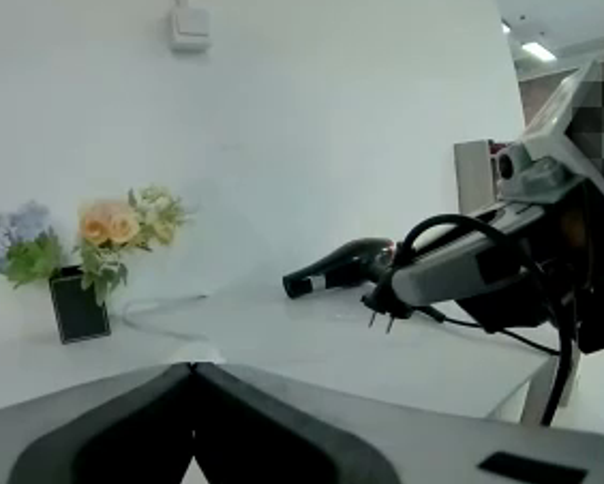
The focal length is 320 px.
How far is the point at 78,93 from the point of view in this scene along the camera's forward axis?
484 mm

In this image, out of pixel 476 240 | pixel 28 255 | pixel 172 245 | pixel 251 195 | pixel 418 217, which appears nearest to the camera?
pixel 476 240

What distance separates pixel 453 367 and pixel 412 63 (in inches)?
41.64

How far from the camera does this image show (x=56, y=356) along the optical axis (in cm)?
41.1

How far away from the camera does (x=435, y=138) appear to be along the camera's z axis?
1.18 metres

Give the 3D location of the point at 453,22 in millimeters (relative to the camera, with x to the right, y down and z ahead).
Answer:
(733, -932, 1292)

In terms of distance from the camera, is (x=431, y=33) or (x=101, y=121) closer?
(x=101, y=121)

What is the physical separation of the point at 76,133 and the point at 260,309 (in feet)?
1.64

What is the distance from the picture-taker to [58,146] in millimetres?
475

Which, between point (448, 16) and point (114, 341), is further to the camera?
point (448, 16)

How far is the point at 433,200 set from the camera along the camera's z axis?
1.18 metres

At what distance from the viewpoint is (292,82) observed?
0.79 m

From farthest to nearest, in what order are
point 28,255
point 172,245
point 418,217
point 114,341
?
1. point 418,217
2. point 172,245
3. point 114,341
4. point 28,255

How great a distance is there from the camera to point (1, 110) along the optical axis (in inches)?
15.51

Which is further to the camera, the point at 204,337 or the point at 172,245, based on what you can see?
the point at 172,245

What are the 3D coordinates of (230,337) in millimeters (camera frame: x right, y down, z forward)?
(-109, 156, 508)

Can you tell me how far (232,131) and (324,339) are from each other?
0.48m

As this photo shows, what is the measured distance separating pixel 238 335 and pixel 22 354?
38.0 cm

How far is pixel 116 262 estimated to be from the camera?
0.44m

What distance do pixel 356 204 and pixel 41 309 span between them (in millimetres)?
830

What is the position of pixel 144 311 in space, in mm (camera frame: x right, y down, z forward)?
(-313, 151, 603)

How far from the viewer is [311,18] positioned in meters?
0.82

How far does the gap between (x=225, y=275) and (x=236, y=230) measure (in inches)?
4.19
